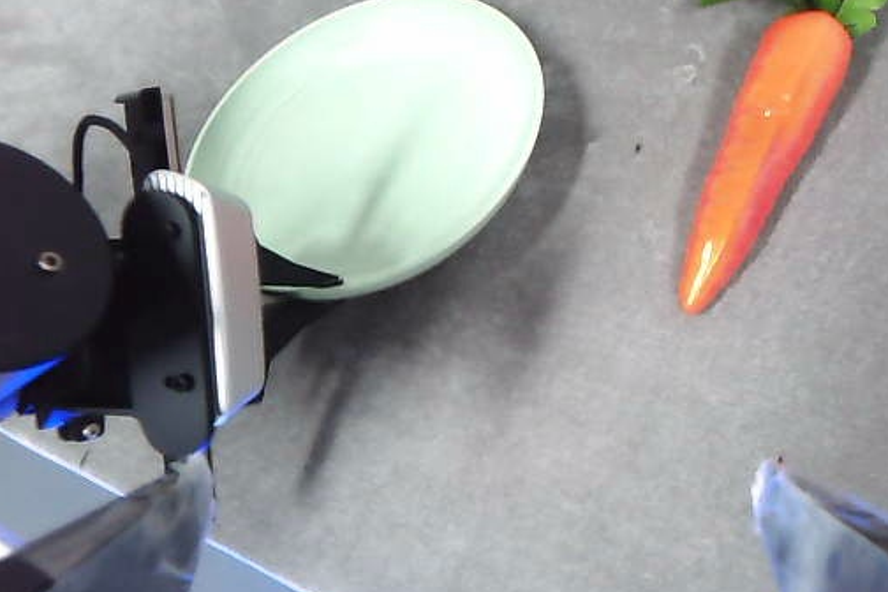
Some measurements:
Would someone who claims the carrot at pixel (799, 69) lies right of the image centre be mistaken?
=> No
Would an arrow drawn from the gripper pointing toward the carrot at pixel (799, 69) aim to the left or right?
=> Right
